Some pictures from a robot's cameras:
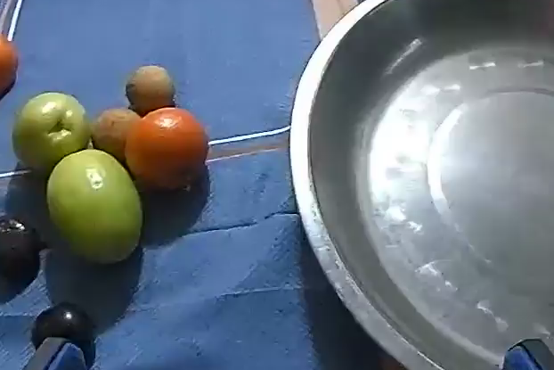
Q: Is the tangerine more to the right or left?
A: left
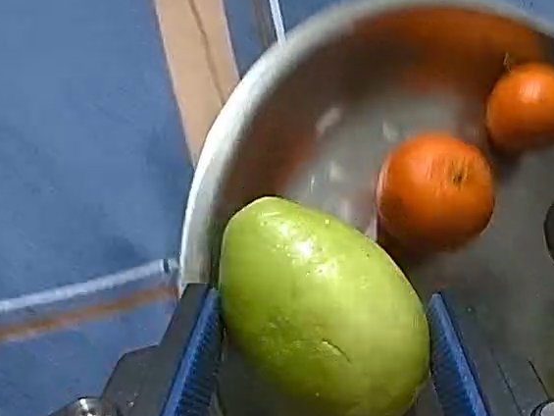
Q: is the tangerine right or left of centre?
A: right
